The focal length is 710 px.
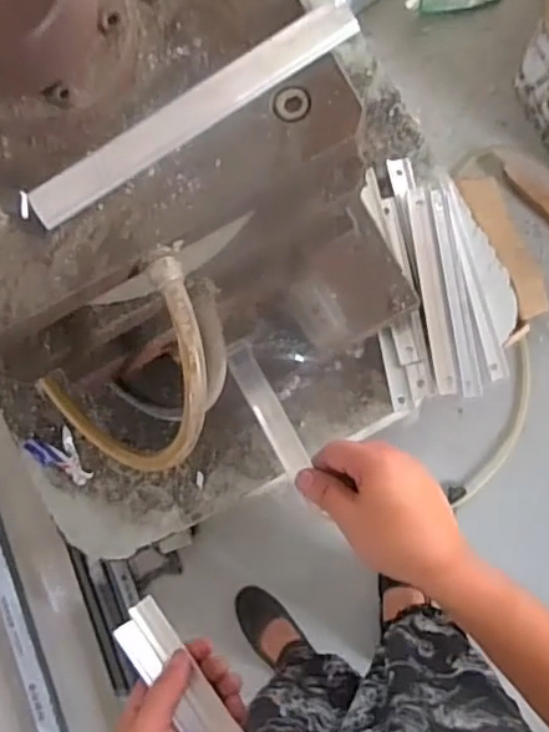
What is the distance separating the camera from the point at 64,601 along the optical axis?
56.71 inches

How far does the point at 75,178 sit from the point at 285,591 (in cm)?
123.8

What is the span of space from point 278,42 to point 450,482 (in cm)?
117.5

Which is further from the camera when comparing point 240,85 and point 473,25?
point 473,25

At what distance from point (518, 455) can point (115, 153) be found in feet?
4.094

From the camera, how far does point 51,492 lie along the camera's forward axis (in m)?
0.589

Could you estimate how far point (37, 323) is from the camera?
32.7cm

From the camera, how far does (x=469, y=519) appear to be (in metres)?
1.378

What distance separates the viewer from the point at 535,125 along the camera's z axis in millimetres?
1494

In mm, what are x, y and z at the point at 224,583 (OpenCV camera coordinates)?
(-101, 441, 1425)

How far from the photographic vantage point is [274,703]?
0.813 meters

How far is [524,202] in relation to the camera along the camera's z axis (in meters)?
1.461

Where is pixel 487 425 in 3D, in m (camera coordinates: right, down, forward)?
(0.424, 0.118, 1.399)

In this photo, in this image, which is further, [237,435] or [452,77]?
[452,77]

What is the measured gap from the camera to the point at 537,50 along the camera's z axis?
54.56 inches

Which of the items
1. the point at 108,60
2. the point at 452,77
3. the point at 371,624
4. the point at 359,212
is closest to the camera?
the point at 108,60

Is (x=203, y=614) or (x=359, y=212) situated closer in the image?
(x=359, y=212)

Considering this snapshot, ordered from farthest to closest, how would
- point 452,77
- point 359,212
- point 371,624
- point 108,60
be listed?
point 452,77 > point 371,624 > point 359,212 > point 108,60

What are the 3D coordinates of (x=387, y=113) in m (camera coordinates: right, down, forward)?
(0.094, -0.208, 0.601)

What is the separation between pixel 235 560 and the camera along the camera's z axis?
143.1 centimetres

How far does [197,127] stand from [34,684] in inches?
54.35

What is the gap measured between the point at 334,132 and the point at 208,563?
48.18 inches

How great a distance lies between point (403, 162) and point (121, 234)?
0.338m
